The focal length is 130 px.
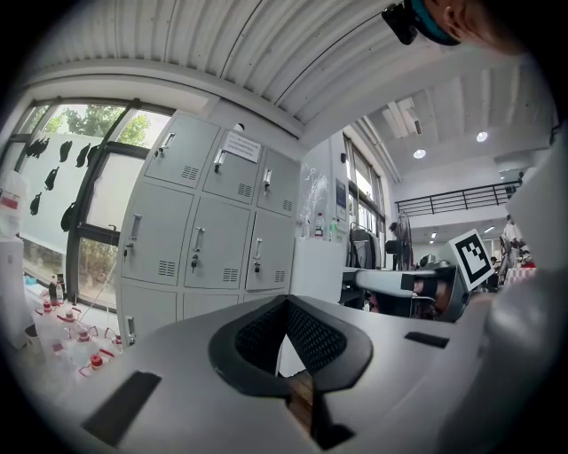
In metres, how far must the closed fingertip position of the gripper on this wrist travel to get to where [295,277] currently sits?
0.751

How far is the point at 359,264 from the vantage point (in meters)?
1.980

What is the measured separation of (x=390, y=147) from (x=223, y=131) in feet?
19.588

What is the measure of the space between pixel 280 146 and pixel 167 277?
5.399ft

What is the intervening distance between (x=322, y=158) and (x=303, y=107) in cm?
83.0

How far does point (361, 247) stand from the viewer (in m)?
2.009

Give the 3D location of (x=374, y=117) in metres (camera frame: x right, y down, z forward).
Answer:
(2.908, -3.561, 3.086)

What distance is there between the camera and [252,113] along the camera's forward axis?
1.308 metres

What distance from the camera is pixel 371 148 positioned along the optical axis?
151.18 inches

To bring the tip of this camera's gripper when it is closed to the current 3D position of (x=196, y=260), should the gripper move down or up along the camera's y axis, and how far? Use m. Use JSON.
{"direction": "down", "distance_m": 0.092}

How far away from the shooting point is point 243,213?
0.687 metres

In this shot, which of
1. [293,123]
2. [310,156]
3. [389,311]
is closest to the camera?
[389,311]

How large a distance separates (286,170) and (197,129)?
1.983 feet

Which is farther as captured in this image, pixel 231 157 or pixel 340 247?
pixel 340 247

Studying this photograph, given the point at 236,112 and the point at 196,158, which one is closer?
the point at 196,158

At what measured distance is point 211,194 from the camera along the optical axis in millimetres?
600

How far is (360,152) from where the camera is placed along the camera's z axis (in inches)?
160.43

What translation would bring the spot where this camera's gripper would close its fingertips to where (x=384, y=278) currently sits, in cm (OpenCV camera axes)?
(11.2, 0.7, 2.2)

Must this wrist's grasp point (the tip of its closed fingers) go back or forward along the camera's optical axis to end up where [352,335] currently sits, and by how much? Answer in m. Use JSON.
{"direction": "back", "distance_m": 0.057}

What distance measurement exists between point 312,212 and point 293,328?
3.254 ft

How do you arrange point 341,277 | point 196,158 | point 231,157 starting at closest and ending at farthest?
point 196,158, point 231,157, point 341,277

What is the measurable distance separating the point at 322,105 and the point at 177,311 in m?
2.251

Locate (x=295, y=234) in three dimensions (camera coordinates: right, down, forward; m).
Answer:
(0.076, 0.045, 0.885)

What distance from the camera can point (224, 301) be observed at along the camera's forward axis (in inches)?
22.54

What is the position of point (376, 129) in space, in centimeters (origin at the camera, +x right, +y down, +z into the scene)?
(319.1, -339.9, 342.3)

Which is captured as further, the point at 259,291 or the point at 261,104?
the point at 261,104

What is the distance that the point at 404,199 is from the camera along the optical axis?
459.5 cm
